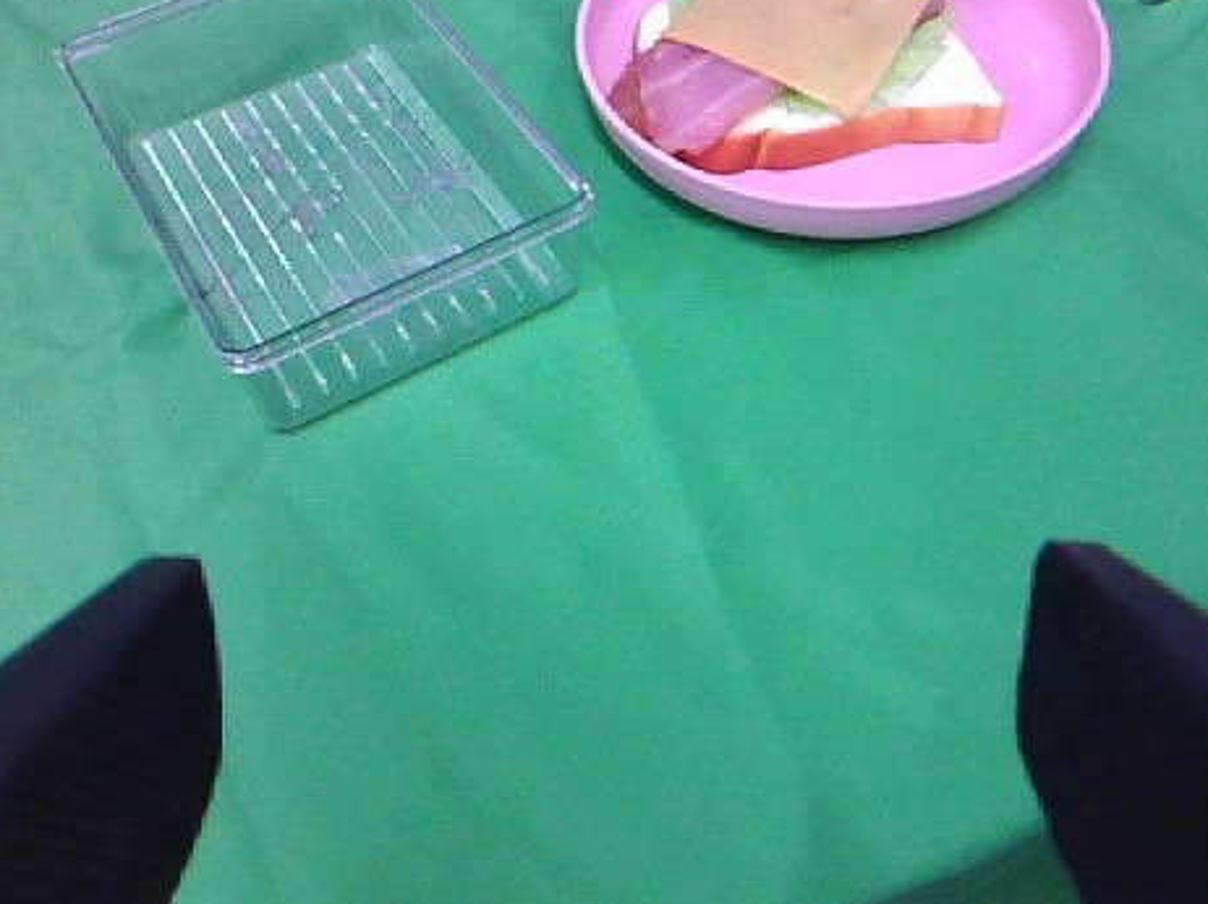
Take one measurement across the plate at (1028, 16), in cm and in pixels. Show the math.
True span ≈ 20.8 cm
Edge pixels: (579, 57), (1109, 57)
Apparent span = 1109 - 579 = 530 px
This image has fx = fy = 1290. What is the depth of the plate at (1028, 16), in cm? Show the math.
Distance = focal length · true span / apparent span = 1290 · 20.8 / 530 = 50.6 cm
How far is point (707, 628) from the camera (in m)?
0.386
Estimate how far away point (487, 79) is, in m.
0.476
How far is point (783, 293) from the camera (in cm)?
47.0
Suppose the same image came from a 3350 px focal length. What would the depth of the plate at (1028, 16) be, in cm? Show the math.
Distance = focal length · true span / apparent span = 3350 · 20.8 / 530 = 131.5 cm
